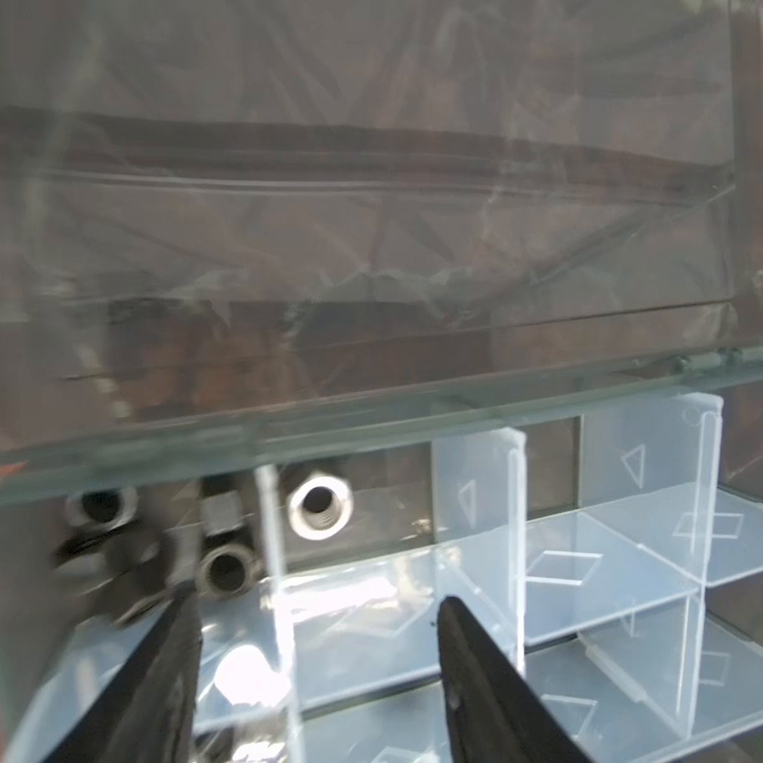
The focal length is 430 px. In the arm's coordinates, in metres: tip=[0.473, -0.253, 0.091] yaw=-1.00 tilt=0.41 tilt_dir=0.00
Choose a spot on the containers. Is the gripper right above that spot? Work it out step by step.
Containers: at (477, 503)
Where the gripper would land: (275, 493)
Offset right in the image ≈ 0.065 m
Offset up in the image ≈ 0.005 m (as if seen from straight overhead; perspective puts the point's pixel below the landing spot)
Image right, in the arm's axes = (cos(yaw), sin(yaw)) = (cos(-1.00), sin(-1.00)) = (0.540, -0.841)
Image up, in the arm's axes = (-sin(yaw), cos(yaw)) = (0.841, 0.540)
Move = offset right · image right + offset up · image up = 0.065 · (0.540, -0.841) + 0.005 · (0.841, 0.540) = (0.039, -0.052) m
Goal = tip + move = (0.473, -0.253) + (0.039, -0.052) = (0.512, -0.305) m
Length of the move = √(0.039² + (-0.052)²) = 0.065 m
Lined up (within 0.02 m)? 0.065 ≥ 0.02, so no
